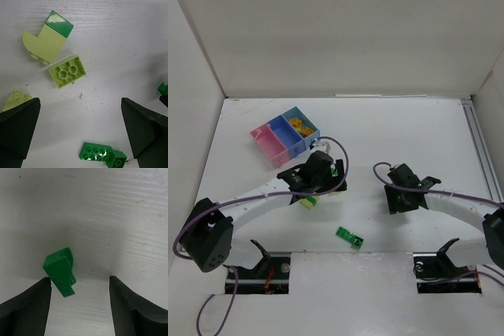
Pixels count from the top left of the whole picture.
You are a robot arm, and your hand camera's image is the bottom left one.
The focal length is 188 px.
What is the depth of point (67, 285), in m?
0.14
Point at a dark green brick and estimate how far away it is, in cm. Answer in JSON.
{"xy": [58, 267], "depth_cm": 13.1}
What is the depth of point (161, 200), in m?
0.12
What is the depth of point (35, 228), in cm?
13.4
